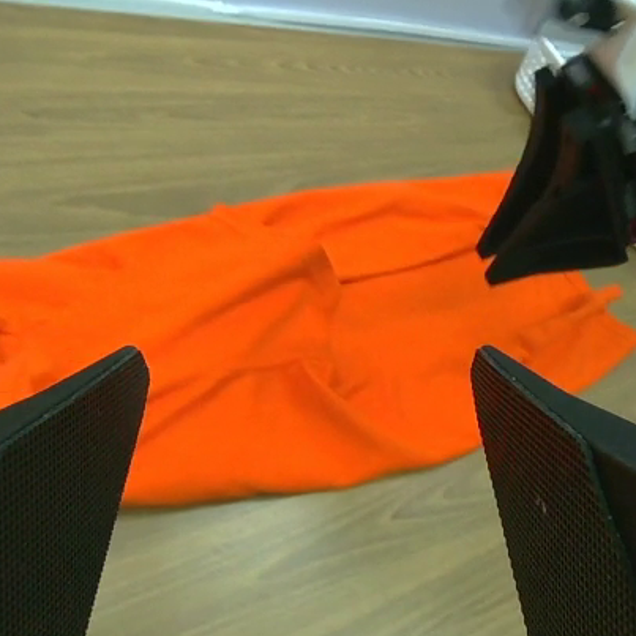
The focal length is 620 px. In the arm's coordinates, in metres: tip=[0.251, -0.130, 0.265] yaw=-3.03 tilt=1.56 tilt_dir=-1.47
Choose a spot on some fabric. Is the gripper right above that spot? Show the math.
Fabric: pixel (306, 325)
Where the gripper would land: (153, 583)
Error right in the picture ≈ 0.082 m
Error up in the picture ≈ 0.182 m
Picture right, in the arm's axes = (cos(yaw), sin(yaw)) = (cos(-3.03), sin(-3.03)) = (-0.994, -0.111)
Picture up, in the arm's axes = (-sin(yaw), cos(yaw)) = (0.111, -0.994)
Move = error right × picture right + error up × picture up = 0.082 × (-0.994, -0.111) + 0.182 × (0.111, -0.994) = (-0.061, -0.190) m
New position = tip + move = (0.251, -0.130) + (-0.061, -0.190) = (0.190, -0.320) m
Length of the move = √((-0.061)² + (-0.190)²) = 0.200 m
Lined up (within 0.02 m)? 0.200 ≥ 0.02, so no
